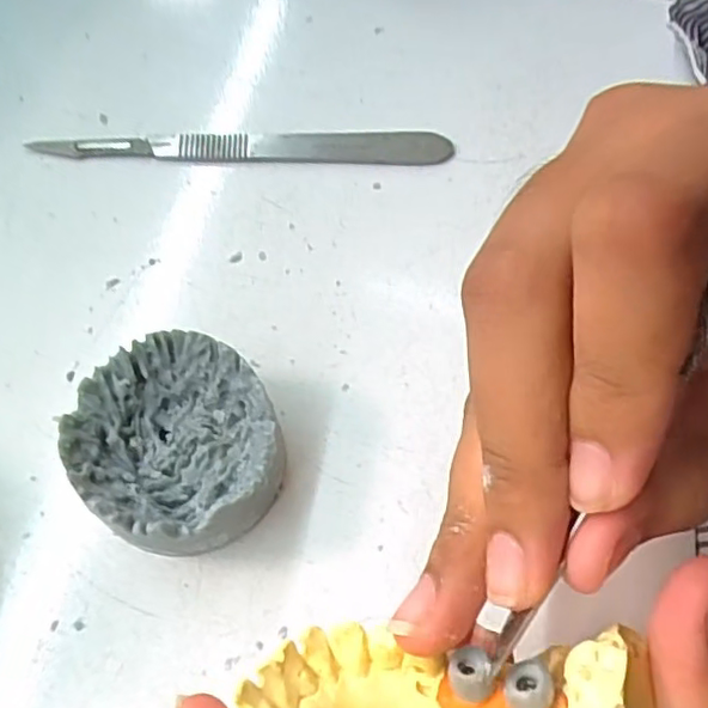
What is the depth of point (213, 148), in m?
0.242
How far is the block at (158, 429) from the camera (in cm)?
18.6
